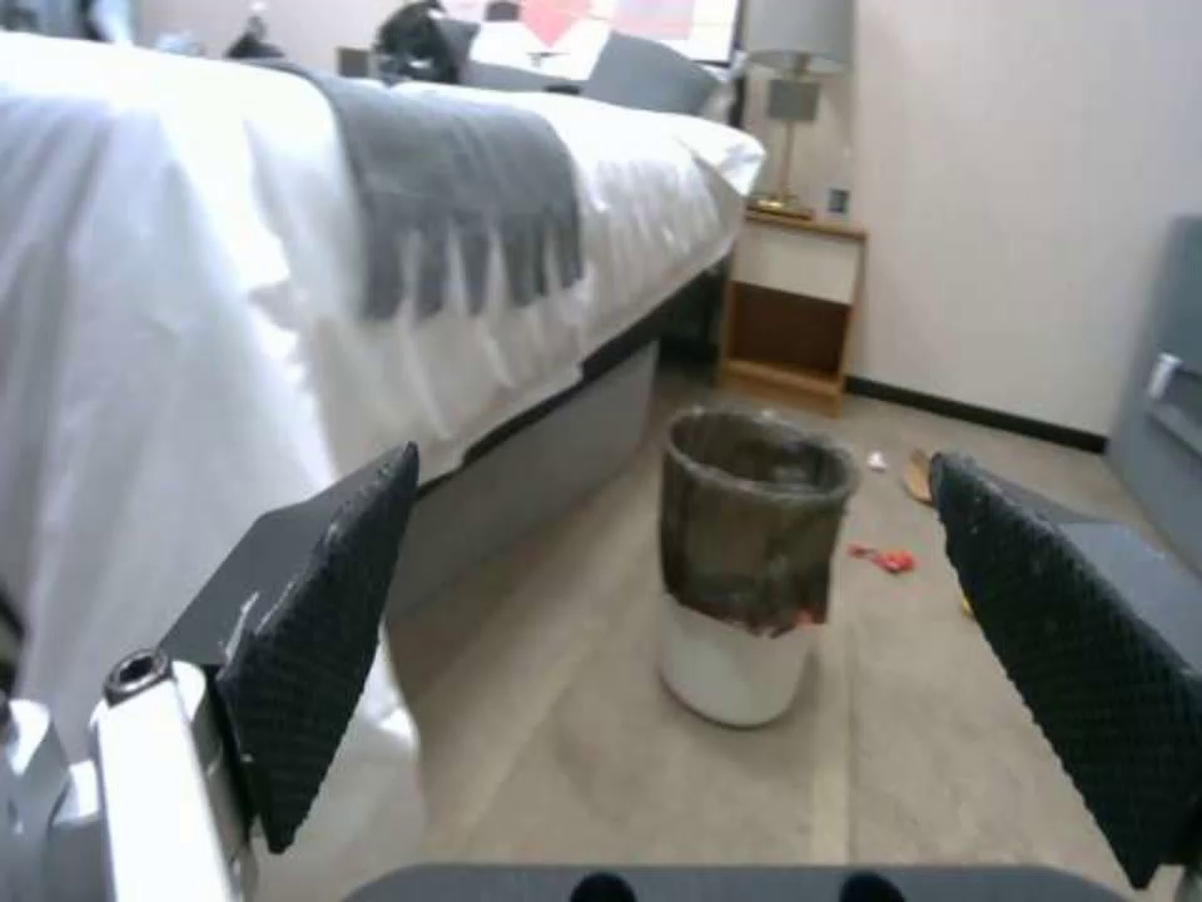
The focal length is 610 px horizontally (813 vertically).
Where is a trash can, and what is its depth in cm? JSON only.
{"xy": [733, 615], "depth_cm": 70.8}
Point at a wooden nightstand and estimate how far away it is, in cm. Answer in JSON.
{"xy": [795, 286], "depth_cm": 181.4}
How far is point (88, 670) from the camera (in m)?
0.390
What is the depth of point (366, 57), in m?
2.494
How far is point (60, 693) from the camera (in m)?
0.388
